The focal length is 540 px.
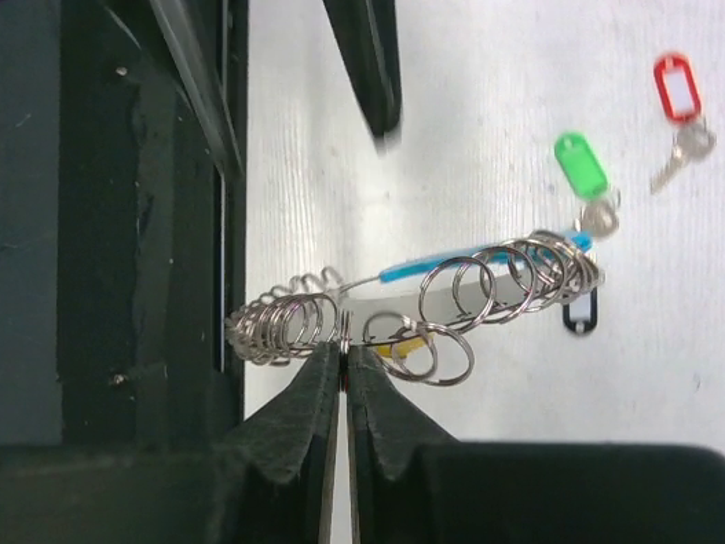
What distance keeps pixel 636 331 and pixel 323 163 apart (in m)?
0.249

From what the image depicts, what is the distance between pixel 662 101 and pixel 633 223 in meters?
0.086

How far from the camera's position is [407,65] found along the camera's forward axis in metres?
0.400

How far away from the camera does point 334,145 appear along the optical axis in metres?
0.405

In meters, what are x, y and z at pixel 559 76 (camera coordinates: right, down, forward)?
(0.138, -0.137, 0.384)

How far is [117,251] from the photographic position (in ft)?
1.394

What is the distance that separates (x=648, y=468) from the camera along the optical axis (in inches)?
1.28

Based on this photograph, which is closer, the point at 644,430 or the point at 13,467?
the point at 13,467

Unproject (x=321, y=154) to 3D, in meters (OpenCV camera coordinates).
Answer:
(-0.031, -0.087, 0.406)

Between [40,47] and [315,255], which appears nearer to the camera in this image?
[315,255]

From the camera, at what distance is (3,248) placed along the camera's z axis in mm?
439

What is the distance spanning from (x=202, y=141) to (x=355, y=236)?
0.465 ft

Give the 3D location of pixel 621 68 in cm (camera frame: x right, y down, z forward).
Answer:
(17.9, -14.0, 37.9)

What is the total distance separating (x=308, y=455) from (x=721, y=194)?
0.389 metres

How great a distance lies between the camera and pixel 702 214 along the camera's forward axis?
36.5 centimetres

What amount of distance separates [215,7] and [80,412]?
1.103 ft

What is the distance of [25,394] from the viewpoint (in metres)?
0.430

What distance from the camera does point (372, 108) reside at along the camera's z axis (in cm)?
12.6

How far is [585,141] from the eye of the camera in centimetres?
37.7

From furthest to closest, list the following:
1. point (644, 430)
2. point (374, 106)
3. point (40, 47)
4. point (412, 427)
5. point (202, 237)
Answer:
point (40, 47), point (202, 237), point (644, 430), point (374, 106), point (412, 427)

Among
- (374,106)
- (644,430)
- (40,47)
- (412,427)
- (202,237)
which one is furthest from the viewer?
(40,47)

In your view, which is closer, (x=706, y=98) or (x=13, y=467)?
(x=13, y=467)

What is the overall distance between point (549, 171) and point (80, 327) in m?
0.376
